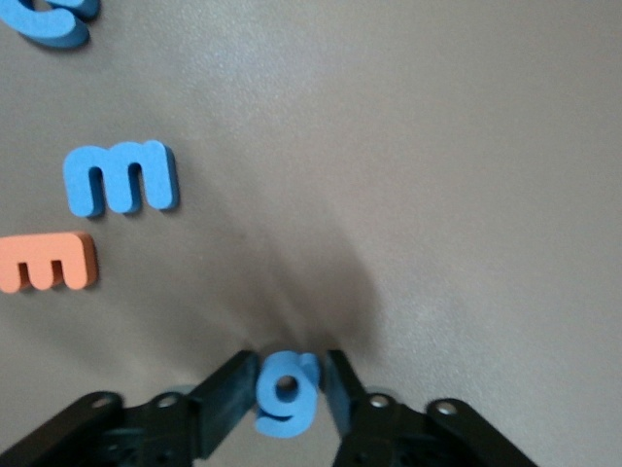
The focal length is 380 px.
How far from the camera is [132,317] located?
0.15 metres

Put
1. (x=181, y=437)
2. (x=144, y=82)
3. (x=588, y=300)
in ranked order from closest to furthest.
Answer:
(x=181, y=437) → (x=144, y=82) → (x=588, y=300)

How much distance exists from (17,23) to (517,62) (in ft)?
0.58

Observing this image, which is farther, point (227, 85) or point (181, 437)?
point (227, 85)

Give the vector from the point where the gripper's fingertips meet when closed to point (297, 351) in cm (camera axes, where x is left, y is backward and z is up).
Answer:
(-0.4, 1.3, 1.6)

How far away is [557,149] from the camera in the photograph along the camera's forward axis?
0.15 m

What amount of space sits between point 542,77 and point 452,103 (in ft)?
0.12

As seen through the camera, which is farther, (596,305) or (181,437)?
(596,305)

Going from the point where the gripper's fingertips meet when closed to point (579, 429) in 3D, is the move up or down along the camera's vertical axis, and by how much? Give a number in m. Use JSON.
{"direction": "down", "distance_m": 0.022}

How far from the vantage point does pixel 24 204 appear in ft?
0.45

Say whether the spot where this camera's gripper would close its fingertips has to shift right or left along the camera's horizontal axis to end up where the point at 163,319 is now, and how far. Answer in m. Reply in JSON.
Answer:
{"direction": "left", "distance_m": 0.048}

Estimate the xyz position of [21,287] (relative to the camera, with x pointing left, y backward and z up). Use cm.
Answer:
(10.6, -13.5, -1.8)

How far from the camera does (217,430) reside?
5.13 inches

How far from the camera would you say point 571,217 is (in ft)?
0.50

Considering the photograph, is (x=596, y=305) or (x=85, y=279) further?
(x=596, y=305)

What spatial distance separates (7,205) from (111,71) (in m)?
0.06

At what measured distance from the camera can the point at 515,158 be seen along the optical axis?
147 millimetres

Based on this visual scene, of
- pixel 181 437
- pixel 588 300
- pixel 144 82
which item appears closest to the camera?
pixel 181 437

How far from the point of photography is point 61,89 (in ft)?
0.44

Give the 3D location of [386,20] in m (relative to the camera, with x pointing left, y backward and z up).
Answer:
(-0.026, -0.137, 0.079)

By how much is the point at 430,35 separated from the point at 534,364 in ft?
0.46

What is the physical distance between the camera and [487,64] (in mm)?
141

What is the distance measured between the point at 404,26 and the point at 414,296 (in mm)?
102

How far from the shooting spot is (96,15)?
13.1 cm

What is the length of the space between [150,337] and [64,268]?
40 mm

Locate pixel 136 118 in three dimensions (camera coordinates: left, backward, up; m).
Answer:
(0.065, -0.136, 0.043)

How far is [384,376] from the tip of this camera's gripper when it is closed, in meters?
0.04
